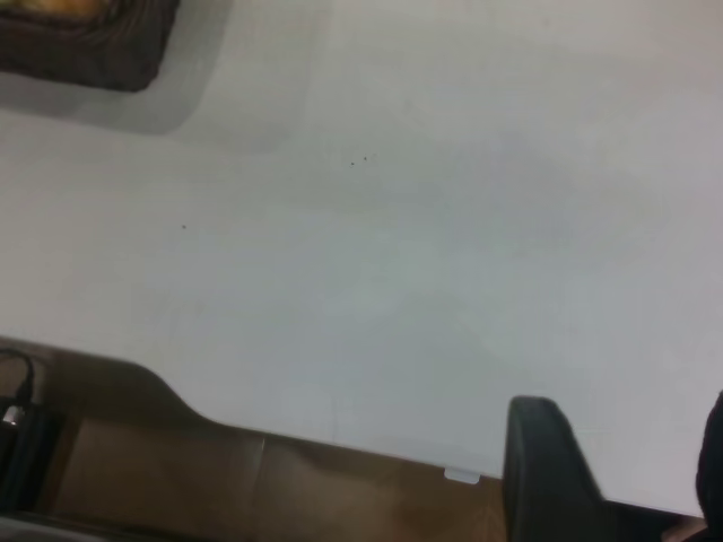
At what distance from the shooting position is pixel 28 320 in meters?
0.410

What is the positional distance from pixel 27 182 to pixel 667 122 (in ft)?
1.342

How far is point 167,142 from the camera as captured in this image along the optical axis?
0.442 meters

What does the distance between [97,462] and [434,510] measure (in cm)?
61.3

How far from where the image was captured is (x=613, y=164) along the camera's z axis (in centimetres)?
44.1

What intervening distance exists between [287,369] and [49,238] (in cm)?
16.8

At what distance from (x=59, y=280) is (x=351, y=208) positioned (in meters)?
0.182

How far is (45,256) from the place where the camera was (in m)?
0.421

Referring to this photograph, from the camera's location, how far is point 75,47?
14.88 inches

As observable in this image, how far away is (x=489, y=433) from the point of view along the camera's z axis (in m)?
0.395

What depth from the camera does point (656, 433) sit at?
1.299 feet

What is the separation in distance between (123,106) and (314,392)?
0.733 ft

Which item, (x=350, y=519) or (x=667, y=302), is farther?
(x=350, y=519)

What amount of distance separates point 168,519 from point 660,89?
3.570 ft

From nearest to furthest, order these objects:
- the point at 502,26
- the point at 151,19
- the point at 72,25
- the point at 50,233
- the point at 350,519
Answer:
the point at 72,25
the point at 151,19
the point at 50,233
the point at 502,26
the point at 350,519

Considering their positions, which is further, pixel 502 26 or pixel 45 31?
pixel 502 26

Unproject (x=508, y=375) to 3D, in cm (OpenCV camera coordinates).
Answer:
(9.0, 5.8, 40.4)

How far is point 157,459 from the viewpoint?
1.255 metres

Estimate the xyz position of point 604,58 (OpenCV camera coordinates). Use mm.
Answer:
(166, -146, 462)

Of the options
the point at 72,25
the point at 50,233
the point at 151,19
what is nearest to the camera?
the point at 72,25

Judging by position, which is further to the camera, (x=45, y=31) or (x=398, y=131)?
(x=398, y=131)

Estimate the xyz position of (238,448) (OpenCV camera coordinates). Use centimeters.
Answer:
(-21.3, 31.5, 126.0)

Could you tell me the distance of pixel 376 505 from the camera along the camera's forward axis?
1237mm
